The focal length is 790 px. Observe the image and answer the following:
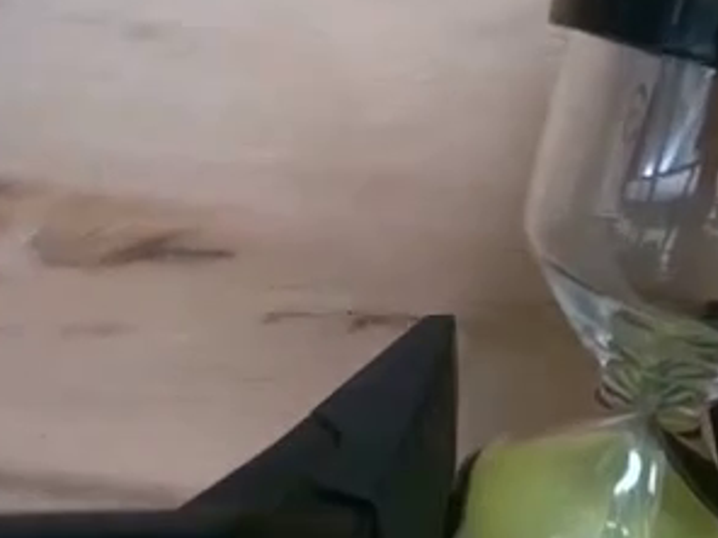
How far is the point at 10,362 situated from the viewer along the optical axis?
0.122 m

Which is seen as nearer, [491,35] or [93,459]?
[491,35]

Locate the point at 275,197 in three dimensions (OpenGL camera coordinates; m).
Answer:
(-0.011, 0.010, -0.112)

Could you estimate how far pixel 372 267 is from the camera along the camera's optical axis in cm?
11.1

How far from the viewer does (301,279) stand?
114 millimetres

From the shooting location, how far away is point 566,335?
0.346 ft

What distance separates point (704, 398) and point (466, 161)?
0.045 m

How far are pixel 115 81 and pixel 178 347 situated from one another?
0.123 ft

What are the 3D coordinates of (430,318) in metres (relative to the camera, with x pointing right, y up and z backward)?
(0.010, -0.007, -0.106)

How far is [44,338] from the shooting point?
120mm

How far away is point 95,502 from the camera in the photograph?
0.125 meters

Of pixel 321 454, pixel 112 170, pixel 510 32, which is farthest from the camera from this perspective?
pixel 112 170

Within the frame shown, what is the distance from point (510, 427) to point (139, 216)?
0.060 meters

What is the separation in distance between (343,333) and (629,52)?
0.061 meters

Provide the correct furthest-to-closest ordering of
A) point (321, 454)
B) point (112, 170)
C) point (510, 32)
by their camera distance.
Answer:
point (112, 170)
point (510, 32)
point (321, 454)

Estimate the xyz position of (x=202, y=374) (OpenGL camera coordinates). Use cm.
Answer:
(-2.0, -1.4, -11.5)

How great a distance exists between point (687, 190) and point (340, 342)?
0.061 meters

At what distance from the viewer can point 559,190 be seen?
3.02 inches

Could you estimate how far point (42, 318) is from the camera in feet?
0.391

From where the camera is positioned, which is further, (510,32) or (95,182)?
(95,182)

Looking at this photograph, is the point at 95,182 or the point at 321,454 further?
the point at 95,182

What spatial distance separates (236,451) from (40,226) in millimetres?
43

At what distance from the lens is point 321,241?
112 mm
